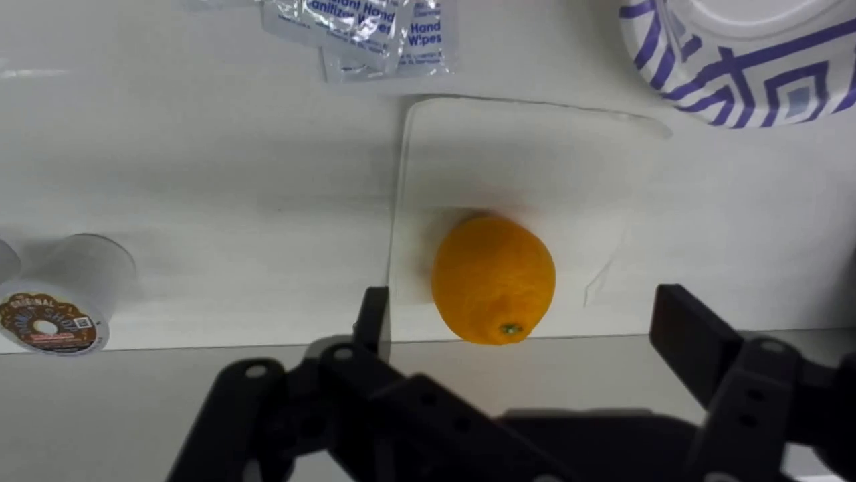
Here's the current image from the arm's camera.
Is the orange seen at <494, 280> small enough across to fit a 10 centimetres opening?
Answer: yes
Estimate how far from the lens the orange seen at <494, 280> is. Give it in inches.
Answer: 8.8
